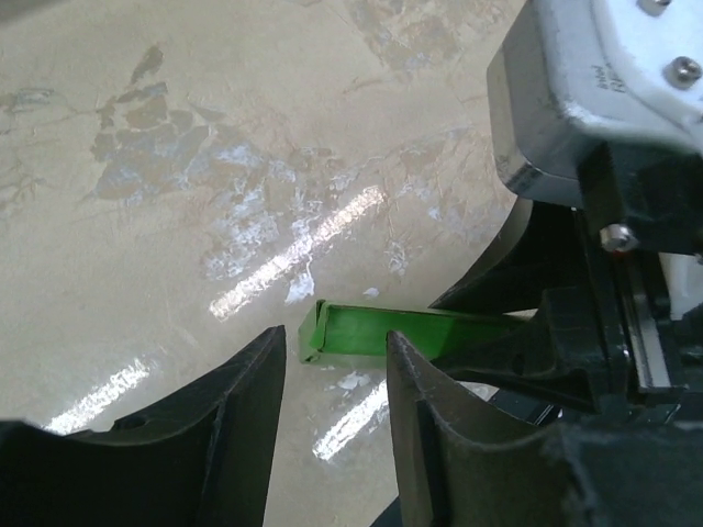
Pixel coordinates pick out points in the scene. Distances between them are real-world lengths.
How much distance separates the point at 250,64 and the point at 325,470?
28.3 centimetres

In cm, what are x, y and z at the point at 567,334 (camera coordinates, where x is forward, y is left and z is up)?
(11.7, -5.8, -1.9)

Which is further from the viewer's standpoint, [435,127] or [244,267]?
[435,127]

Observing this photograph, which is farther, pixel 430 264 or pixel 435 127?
pixel 435 127

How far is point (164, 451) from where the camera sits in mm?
53

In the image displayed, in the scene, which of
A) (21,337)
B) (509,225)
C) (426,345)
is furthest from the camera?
(21,337)

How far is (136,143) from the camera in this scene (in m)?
0.280

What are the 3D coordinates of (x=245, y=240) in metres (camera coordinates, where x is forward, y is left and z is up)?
(0.281, 0.074, 0.017)

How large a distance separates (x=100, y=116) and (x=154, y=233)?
0.287 feet

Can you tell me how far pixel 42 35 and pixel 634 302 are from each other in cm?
36.8

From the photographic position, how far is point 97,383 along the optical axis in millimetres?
245

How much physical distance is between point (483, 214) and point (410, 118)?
0.093 meters

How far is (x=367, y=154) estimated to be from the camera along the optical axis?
314 millimetres

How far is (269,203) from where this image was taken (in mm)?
290

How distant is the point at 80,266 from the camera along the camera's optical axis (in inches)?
10.09

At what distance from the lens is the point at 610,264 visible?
11.9 cm

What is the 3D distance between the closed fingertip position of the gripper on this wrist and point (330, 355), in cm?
6.0

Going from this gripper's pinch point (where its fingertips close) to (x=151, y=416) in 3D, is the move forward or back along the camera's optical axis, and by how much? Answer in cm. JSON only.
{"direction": "back", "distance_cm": 7.4}

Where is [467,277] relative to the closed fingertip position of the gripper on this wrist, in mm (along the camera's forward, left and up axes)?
(51, -59, 20)

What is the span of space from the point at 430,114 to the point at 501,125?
255 millimetres

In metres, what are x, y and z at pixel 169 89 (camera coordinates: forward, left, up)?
(0.292, 0.130, 0.122)

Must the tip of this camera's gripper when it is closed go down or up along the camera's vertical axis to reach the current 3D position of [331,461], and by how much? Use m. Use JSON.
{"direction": "down", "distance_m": 0.095}

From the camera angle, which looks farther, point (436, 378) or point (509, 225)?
point (509, 225)

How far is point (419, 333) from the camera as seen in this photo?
0.673 ft

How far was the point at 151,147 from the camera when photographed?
0.922 feet

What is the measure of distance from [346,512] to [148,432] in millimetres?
232

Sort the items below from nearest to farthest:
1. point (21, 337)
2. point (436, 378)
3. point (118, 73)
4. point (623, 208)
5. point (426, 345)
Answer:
point (623, 208) < point (436, 378) < point (426, 345) < point (21, 337) < point (118, 73)
